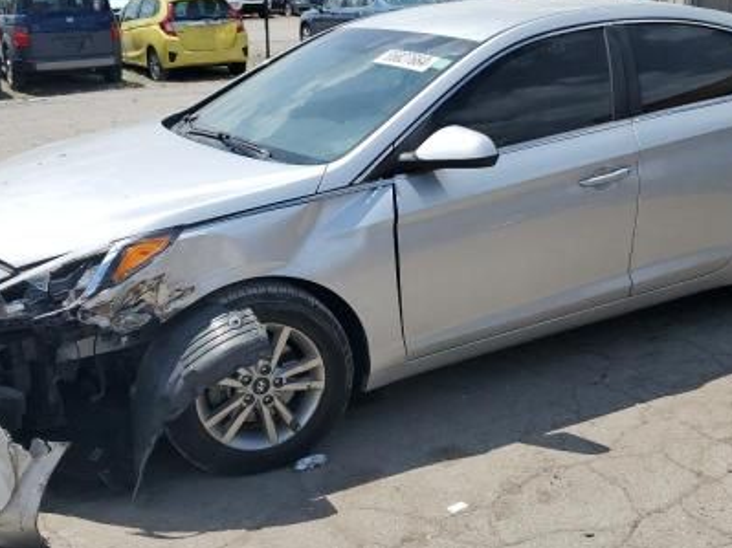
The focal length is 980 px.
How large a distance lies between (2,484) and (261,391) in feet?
2.97

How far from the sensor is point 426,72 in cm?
394

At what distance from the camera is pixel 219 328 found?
328 cm

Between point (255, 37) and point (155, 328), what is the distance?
24157mm

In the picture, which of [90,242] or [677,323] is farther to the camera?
[677,323]

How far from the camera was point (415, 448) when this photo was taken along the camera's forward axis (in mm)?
3777

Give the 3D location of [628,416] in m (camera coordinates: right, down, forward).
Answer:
(1.06, 0.58, 3.98)

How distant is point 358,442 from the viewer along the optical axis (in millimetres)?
3826

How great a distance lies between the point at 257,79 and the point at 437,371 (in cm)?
165

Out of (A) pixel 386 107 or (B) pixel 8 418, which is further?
(A) pixel 386 107

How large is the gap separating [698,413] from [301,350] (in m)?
1.66

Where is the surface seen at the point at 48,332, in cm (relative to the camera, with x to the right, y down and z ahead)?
(-102, 19, 318)

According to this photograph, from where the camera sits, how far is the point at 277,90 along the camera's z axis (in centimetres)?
444

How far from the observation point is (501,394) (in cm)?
419

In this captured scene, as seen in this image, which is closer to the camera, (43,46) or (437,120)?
(437,120)

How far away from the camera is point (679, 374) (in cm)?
436

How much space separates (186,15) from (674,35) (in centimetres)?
1348

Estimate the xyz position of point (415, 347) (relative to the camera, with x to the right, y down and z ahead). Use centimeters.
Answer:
(19, 28, 379)

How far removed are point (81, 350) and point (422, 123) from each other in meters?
1.51

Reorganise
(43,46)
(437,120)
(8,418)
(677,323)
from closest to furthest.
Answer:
1. (8,418)
2. (437,120)
3. (677,323)
4. (43,46)

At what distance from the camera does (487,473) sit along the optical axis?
3.58 metres

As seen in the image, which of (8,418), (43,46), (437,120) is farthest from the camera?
(43,46)

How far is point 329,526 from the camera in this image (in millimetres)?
3270
